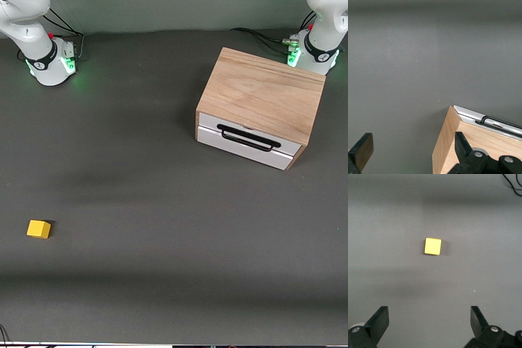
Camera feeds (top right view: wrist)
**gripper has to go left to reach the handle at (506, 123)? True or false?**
false

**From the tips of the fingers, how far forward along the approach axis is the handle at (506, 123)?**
31.1 cm

